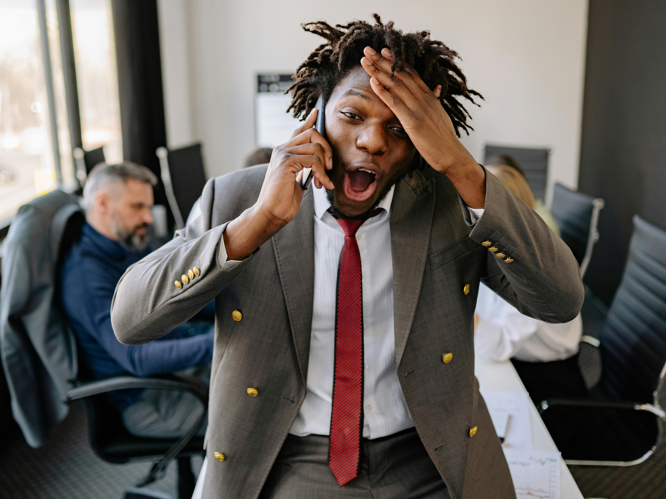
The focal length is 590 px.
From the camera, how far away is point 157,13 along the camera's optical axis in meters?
5.28

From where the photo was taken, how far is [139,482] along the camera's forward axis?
2169 mm

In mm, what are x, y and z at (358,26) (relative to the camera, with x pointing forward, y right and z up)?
(1096, 47, 416)

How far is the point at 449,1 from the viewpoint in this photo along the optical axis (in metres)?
5.46

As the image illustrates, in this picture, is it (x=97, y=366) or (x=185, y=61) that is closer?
(x=97, y=366)

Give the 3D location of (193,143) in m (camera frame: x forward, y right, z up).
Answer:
(5.23, -1.25, 0.95)

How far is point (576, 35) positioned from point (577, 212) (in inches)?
126

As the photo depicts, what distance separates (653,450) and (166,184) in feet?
11.0

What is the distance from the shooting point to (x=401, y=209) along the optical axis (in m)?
1.19

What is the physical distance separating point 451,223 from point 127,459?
141cm

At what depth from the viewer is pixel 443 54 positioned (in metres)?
1.11

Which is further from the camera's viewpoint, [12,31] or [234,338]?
[12,31]

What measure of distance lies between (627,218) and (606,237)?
0.33m

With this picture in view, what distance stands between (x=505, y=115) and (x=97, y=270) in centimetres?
460

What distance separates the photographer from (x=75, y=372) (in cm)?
192

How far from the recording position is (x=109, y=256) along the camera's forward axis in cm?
222

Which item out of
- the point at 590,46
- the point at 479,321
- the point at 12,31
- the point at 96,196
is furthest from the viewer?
the point at 590,46

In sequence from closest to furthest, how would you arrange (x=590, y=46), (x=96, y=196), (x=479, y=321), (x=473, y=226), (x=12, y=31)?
1. (x=473, y=226)
2. (x=479, y=321)
3. (x=96, y=196)
4. (x=12, y=31)
5. (x=590, y=46)

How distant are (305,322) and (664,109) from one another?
11.0ft

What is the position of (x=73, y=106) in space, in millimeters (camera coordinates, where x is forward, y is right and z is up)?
(4481, -1990, 1094)

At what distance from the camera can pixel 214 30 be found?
223 inches

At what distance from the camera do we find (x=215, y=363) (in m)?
1.17
